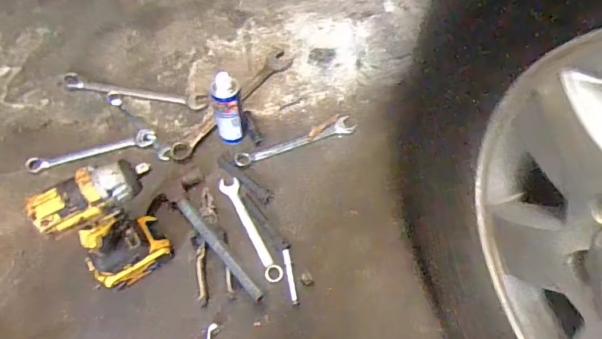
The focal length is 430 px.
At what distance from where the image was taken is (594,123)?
1.170ft

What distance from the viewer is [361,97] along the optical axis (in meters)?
0.929

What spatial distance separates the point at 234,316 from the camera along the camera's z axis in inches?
26.22

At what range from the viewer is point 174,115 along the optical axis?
889mm

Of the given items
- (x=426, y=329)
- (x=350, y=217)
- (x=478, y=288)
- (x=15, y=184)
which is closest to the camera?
(x=478, y=288)

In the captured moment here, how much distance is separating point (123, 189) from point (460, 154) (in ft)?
1.374

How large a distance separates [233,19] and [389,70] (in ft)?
1.313

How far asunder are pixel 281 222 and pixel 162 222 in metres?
0.198

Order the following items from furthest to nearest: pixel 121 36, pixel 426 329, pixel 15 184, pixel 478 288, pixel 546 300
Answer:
pixel 121 36 > pixel 15 184 > pixel 426 329 > pixel 478 288 > pixel 546 300

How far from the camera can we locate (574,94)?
1.207 ft

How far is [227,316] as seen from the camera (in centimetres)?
66.5

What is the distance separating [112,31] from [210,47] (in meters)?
0.233

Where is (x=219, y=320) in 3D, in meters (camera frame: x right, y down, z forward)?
(-0.124, 0.229, 0.659)

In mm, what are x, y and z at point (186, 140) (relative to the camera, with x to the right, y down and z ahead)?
(-227, -57, 856)

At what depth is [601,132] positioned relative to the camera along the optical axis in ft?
1.160

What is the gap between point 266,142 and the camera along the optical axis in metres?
0.853

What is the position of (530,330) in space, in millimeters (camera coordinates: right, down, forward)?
(274, 191, 517)

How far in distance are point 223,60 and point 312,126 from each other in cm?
27.8

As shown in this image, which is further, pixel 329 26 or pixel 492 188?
pixel 329 26

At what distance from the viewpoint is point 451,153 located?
547 mm

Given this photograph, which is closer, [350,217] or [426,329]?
[426,329]

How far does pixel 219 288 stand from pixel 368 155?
369mm

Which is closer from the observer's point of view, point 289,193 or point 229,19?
point 289,193
